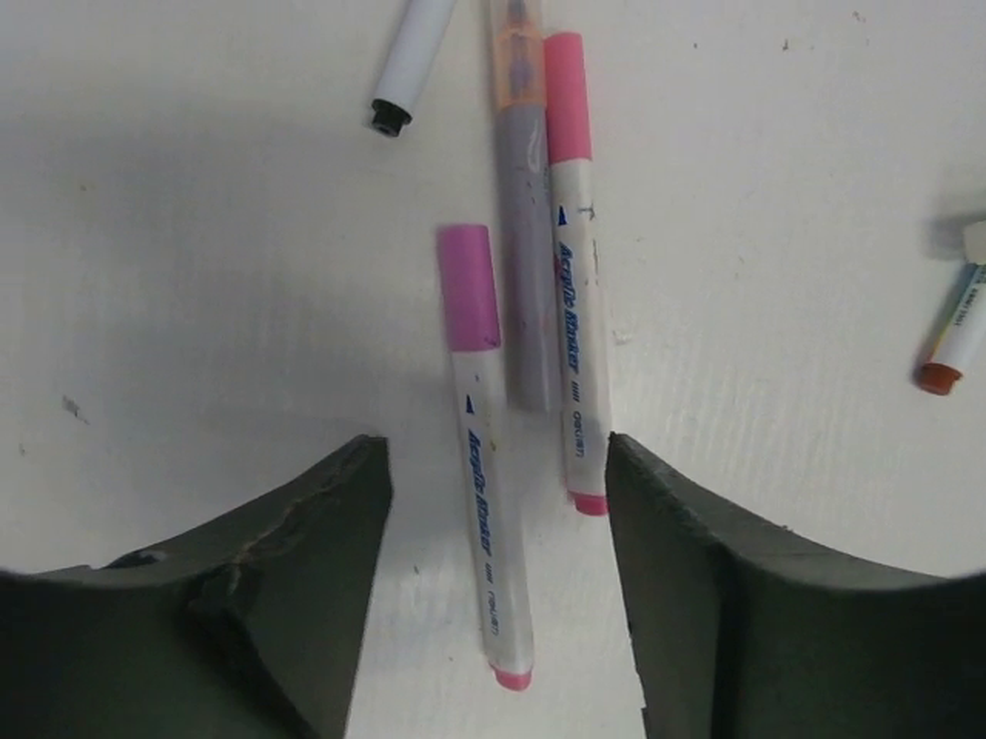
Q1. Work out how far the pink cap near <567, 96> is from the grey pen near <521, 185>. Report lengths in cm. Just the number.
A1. 2.5

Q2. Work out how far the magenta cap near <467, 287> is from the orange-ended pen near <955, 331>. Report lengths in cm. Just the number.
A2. 16.0

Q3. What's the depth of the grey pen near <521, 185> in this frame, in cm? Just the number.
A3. 14.7

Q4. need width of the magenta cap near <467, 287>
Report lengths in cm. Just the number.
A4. 1.3

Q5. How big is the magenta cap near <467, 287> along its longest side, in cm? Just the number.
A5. 3.1

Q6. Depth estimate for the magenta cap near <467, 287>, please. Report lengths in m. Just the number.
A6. 0.145

